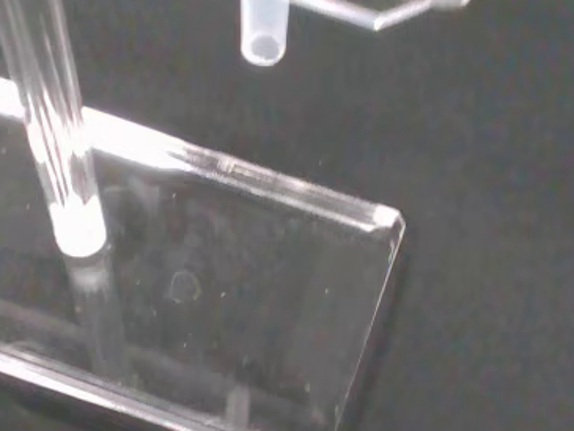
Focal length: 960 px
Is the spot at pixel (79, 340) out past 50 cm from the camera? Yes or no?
No.
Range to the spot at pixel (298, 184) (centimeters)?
About 33.9 cm.
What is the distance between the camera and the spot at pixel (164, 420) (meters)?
About 0.289 m.
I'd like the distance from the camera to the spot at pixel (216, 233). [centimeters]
About 32.5 cm.
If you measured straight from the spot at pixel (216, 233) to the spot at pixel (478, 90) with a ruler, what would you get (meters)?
About 0.119 m.
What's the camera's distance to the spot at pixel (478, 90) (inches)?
About 14.5 in.
